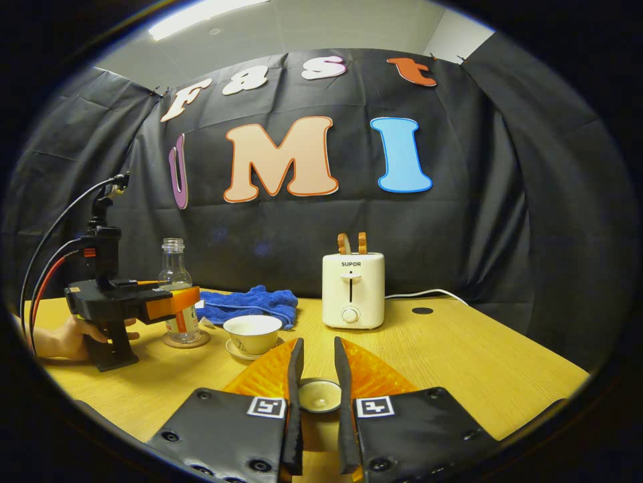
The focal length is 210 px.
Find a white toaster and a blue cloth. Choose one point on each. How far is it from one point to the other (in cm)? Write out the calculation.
White toaster: at (355, 272), depth ≈ 39.5 cm
Blue cloth: at (256, 302), depth ≈ 43.4 cm
Difference in the image plane ≈ 21.9 cm
Depth difference = 43.4 − 39.5 = 3.9 cm
Total distance = √(difference in the image plane² + depth difference²) = √(21.9² + 3.9²) = 22.2 cm
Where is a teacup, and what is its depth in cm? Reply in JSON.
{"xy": [250, 329], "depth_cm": 30.3}
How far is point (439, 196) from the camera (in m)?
0.552
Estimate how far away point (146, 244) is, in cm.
74.8
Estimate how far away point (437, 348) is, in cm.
27.9
